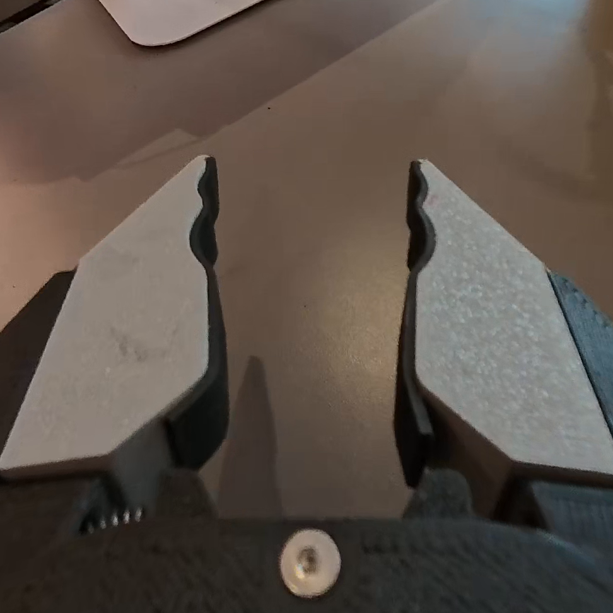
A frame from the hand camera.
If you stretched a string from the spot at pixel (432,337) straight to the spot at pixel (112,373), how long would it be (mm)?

Estimated: 48 mm.

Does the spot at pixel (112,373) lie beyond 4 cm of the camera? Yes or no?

Yes.

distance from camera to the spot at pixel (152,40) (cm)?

About 29.8 cm.

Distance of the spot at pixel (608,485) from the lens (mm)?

66 mm, roughly.

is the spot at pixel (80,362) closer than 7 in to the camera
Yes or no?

Yes.

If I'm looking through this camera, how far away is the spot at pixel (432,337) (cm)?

It's 8.1 cm away.

